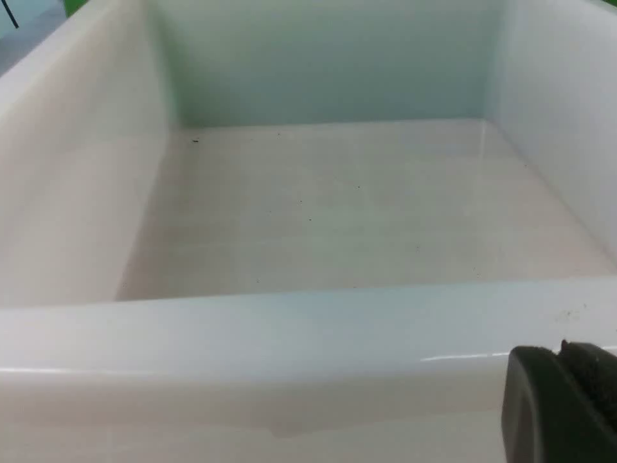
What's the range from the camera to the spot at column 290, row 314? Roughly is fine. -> 0.14 metres
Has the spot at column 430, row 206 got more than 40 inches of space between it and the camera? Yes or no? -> no
